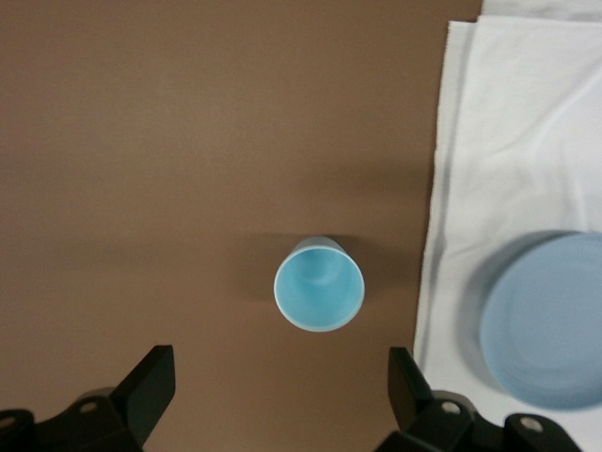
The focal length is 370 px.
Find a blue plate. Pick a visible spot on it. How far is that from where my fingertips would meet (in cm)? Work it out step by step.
Where the fingertips would meet: at (281, 368), depth ≈ 16.4 cm
Blue plate: at (551, 320), depth ≈ 38.4 cm
Ahead = object depth - fingertip depth = 38.4 - 16.4 = 22.0 cm
Right of the fingertips ≈ 27.4 cm
Down from the fingertips ≈ 3.4 cm
Distance = √(ahead² + right² + down²) = √(22.0² + 27.4² + 3.4²) = 35.3 cm
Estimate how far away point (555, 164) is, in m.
0.357
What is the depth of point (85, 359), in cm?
40.1
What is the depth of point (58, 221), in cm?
37.3
